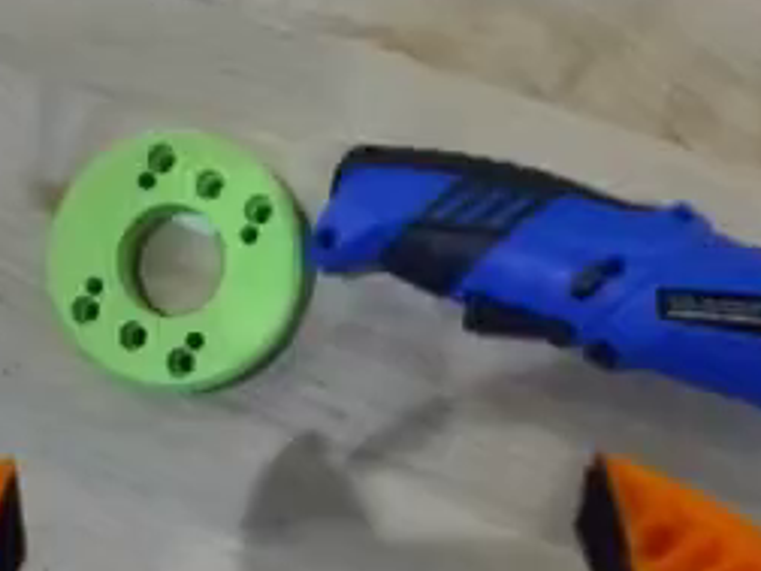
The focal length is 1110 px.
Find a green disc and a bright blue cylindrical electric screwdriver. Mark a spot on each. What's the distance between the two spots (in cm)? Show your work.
Green disc: at (164, 176), depth: about 37.3 cm
Bright blue cylindrical electric screwdriver: at (581, 270), depth: about 33.2 cm
Offset across the image: about 13.5 cm
Depth offset = 37.3 - 33.2 = 4.1 cm
Total distance = sqrt(offset across the image^2 + depth offset^2) = sqrt(13.5^2 + 4.1^2) = 14.1 cm
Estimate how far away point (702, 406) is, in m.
0.368
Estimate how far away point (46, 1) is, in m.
0.400
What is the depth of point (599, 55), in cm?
37.0
